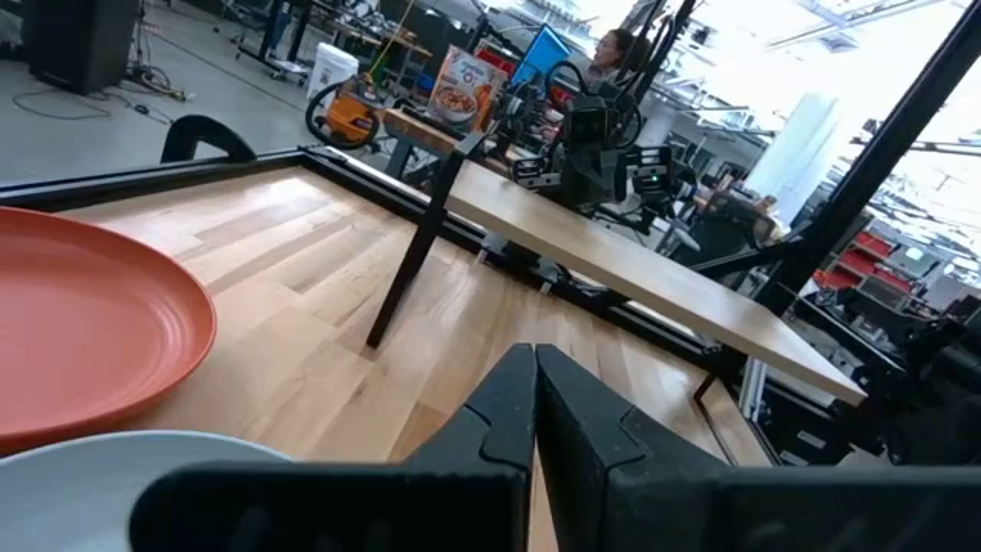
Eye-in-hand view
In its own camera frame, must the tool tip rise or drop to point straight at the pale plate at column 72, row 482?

down

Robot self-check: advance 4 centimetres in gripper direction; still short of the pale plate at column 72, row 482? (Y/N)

Y.

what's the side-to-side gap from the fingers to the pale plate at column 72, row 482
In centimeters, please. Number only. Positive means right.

-18.6

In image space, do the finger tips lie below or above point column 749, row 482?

Above.

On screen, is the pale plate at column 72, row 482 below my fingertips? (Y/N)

Y.

